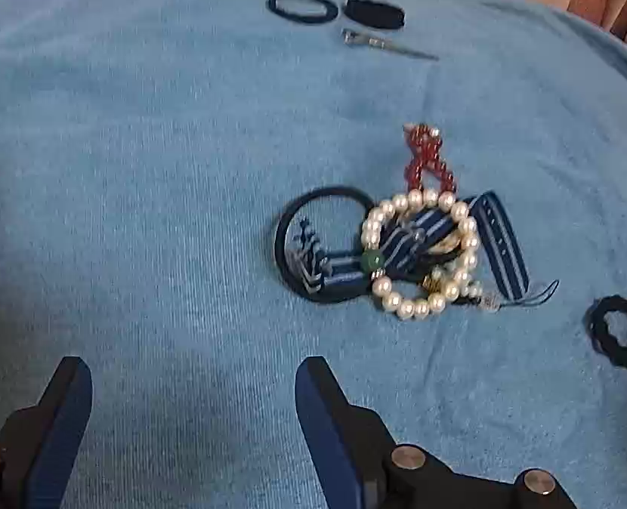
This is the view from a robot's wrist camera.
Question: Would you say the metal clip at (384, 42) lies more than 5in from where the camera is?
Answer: Yes

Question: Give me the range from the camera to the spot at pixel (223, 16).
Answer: 12.4in

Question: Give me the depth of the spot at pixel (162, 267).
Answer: 7.8in

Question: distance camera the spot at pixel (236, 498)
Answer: 6.2in

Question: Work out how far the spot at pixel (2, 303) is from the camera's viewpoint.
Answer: 6.6in

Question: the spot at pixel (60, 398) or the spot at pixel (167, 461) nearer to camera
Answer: The spot at pixel (60, 398)

